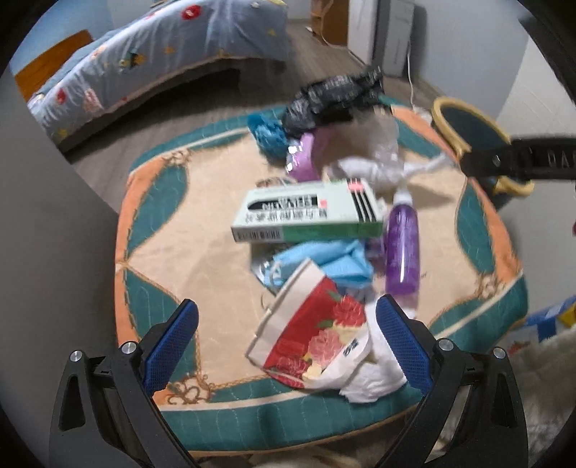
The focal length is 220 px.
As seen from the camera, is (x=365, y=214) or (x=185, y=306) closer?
(x=185, y=306)

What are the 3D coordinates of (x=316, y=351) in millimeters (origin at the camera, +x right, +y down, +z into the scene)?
(20, 81, 143)

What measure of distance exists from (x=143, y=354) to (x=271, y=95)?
958 mm

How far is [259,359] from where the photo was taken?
0.155 metres

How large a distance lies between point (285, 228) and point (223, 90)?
1.002 m

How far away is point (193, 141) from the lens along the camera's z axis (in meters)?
0.288

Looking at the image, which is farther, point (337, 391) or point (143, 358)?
point (337, 391)

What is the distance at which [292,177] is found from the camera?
9.10 inches

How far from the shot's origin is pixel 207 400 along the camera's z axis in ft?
0.488

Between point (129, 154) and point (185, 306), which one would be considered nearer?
point (185, 306)

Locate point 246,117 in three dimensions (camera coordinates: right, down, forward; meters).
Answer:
(-0.065, -0.187, 0.304)

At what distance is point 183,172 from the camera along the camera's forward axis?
0.889 feet

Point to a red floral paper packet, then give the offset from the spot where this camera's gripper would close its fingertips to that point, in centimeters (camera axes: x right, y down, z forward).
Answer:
[310,338], offset (1.5, 3.7, 1.5)

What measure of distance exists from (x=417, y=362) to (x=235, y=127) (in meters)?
0.337

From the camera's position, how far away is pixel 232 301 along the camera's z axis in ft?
0.640

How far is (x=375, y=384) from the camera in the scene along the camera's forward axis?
0.133 m

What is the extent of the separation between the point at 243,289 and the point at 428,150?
0.311 meters

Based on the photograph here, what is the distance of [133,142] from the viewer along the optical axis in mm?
730
